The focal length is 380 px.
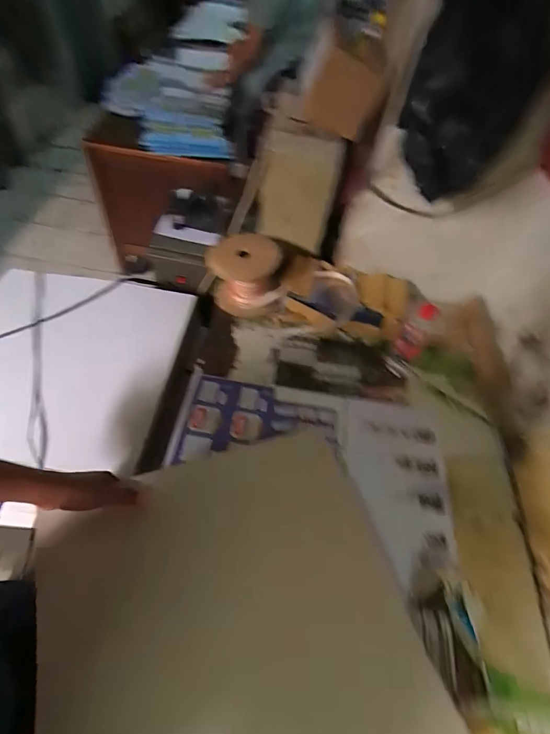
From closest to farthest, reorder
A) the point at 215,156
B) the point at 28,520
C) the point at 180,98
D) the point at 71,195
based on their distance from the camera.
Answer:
1. the point at 28,520
2. the point at 215,156
3. the point at 180,98
4. the point at 71,195

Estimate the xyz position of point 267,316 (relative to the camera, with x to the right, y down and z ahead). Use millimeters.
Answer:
(-16, -114, 864)

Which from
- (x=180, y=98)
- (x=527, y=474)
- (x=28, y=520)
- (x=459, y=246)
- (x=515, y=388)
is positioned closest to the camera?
(x=527, y=474)

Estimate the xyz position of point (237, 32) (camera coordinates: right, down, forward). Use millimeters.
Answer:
(-165, -1453, 1656)

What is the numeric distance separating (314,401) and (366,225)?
1.286 ft

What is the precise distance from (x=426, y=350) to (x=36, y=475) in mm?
732

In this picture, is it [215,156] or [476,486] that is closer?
[476,486]

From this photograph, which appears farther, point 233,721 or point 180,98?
point 180,98

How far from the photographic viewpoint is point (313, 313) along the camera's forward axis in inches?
33.13

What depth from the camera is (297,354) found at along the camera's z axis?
81.8 cm

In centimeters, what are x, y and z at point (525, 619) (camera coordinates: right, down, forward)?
(38.2, 38.5, 58.1)

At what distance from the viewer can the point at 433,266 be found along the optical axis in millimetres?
860

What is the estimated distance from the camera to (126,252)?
2.045 meters

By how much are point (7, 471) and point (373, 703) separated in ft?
1.757

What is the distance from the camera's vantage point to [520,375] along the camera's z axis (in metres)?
0.696

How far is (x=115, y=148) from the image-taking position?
57.73 inches

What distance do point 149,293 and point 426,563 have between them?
762 mm

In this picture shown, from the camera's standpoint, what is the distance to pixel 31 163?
2.297 meters

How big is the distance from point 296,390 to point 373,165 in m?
0.433

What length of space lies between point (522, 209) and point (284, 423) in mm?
576

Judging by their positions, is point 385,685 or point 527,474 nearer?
point 385,685

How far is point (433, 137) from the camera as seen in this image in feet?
1.701

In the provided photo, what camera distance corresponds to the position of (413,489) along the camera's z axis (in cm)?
65.7
